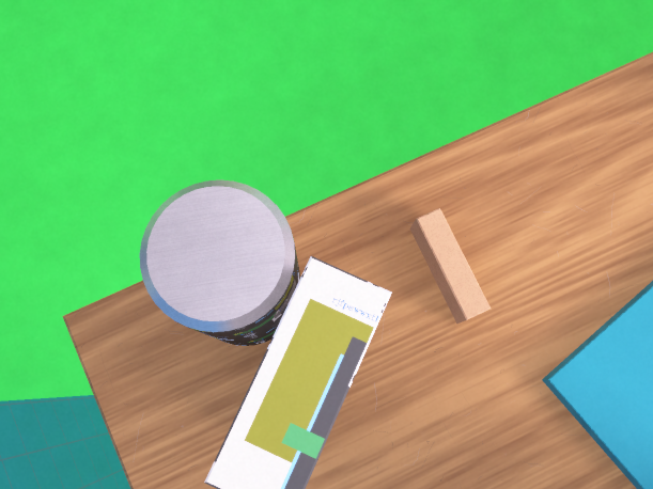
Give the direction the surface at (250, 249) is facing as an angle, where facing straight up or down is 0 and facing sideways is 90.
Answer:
0 degrees
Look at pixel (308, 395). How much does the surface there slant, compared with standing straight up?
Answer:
90 degrees
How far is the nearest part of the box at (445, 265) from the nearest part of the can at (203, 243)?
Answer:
0.073m
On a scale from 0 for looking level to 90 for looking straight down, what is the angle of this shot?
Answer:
78 degrees
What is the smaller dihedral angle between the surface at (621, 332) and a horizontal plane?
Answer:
0 degrees
